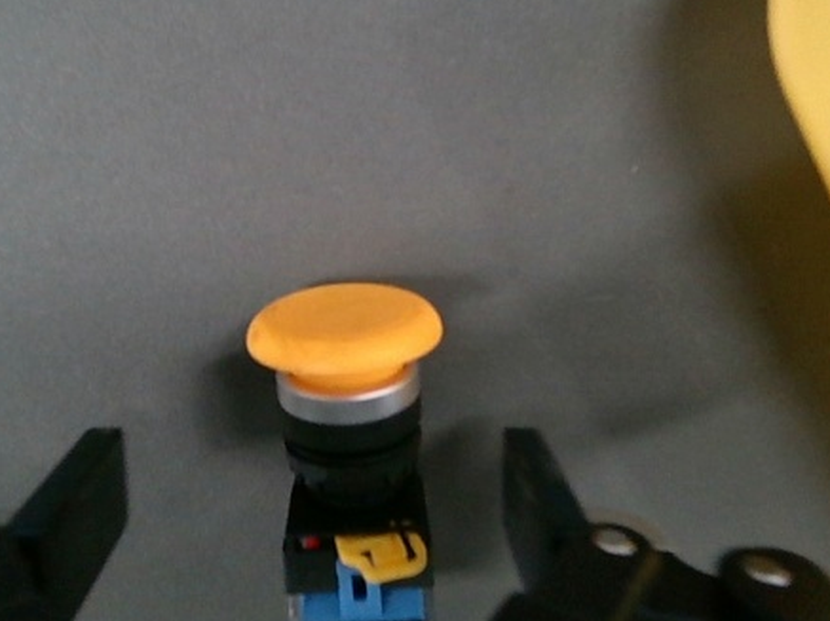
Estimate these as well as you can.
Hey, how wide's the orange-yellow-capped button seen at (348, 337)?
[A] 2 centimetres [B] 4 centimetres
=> B
